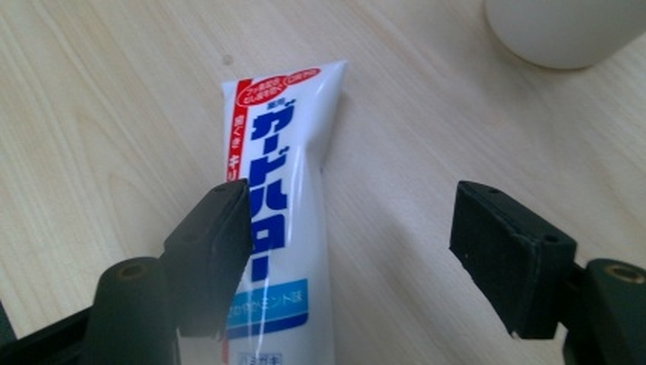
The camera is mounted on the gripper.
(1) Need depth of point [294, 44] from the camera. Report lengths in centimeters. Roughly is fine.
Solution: 17 cm
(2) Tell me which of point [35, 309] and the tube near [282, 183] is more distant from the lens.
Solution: point [35, 309]
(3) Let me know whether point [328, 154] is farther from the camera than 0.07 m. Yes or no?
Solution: yes
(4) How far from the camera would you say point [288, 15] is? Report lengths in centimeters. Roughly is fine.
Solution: 18 cm
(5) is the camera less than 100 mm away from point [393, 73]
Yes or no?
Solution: no
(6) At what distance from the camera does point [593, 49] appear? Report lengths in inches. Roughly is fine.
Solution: 5 in
